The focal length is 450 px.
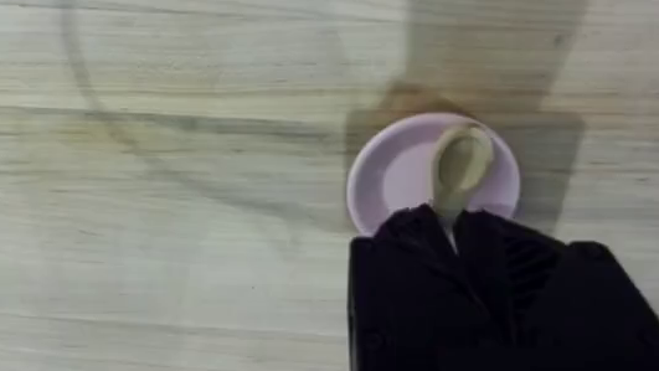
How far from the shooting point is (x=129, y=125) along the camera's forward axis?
21.5cm

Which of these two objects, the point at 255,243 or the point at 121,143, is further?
the point at 255,243

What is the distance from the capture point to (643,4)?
0.569 feet

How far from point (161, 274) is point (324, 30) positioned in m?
0.16

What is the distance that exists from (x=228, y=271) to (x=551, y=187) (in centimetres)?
17.4

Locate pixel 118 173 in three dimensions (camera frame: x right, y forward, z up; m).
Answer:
(-0.105, 0.228, 0.006)

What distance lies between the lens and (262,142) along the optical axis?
8.42 inches

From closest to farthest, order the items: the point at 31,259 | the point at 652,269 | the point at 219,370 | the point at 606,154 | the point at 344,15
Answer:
1. the point at 344,15
2. the point at 606,154
3. the point at 652,269
4. the point at 31,259
5. the point at 219,370

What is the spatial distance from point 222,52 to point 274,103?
0.03 m

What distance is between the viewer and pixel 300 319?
0.27m

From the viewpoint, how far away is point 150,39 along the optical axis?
0.638 ft

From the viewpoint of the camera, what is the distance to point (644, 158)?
20.4 centimetres

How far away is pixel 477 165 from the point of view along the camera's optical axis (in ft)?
0.67

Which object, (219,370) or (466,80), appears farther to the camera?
(219,370)

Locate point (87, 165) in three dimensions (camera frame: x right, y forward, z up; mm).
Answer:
(-119, 227, 10)

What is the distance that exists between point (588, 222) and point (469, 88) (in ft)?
0.31

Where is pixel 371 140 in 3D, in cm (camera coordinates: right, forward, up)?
(1.9, 19.8, 2.0)

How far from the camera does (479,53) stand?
0.19 m

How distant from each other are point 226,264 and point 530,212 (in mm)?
162

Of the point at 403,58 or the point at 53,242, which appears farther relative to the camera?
the point at 53,242

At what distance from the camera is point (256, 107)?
20.6 cm

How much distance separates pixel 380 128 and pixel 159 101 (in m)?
0.10

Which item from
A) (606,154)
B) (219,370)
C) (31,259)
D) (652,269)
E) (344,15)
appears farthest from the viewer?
(219,370)
